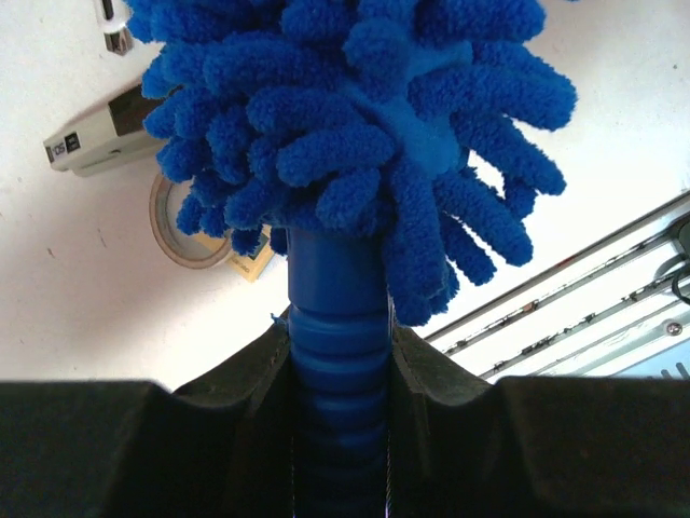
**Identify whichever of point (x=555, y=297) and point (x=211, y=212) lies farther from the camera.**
point (x=555, y=297)

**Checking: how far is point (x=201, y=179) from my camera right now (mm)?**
97 millimeters

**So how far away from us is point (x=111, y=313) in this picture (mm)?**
383 millimeters

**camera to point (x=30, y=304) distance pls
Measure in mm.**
396 millimeters

